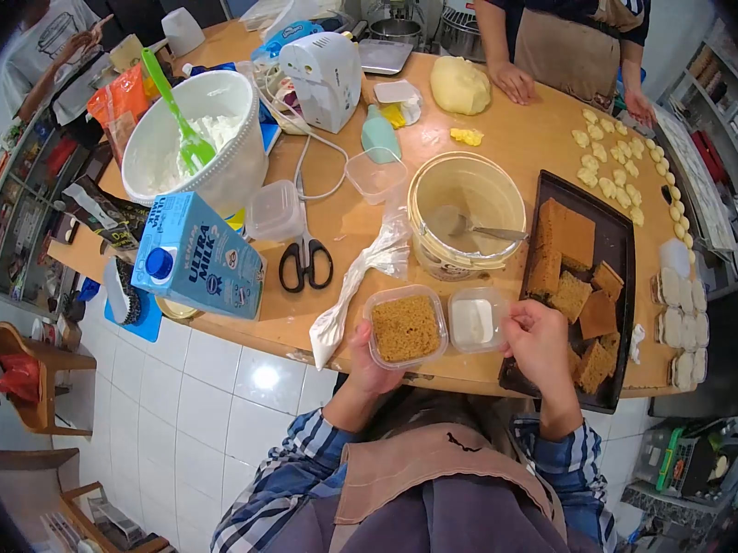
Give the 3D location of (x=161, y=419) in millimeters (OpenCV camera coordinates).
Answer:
(-1019, 689, 970)

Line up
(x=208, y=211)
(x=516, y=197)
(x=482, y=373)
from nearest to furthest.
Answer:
(x=208, y=211), (x=516, y=197), (x=482, y=373)

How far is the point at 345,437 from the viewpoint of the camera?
0.32 metres

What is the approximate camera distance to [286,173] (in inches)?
17.22

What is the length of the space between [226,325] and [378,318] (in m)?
0.24

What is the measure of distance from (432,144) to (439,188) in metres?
0.15

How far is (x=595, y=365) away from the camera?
0.30 metres

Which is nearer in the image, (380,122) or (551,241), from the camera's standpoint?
(551,241)

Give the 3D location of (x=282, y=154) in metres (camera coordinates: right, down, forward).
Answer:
(-0.154, -0.215, 0.452)

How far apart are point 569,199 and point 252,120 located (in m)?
0.49

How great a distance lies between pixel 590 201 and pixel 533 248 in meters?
0.18

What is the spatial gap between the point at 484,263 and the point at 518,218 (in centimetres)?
8.1

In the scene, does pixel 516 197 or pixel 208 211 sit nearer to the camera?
pixel 208 211

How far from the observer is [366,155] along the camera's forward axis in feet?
1.42

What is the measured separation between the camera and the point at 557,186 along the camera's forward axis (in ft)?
1.28

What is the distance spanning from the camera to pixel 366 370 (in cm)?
28.2

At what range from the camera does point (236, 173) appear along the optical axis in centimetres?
31.1

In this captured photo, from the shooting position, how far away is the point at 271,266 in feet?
1.32

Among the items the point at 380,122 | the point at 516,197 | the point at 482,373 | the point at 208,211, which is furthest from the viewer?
the point at 380,122

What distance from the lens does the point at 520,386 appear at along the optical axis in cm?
32.9

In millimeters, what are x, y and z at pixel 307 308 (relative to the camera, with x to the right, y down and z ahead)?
(-84, 43, 376)

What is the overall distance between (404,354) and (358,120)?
411mm
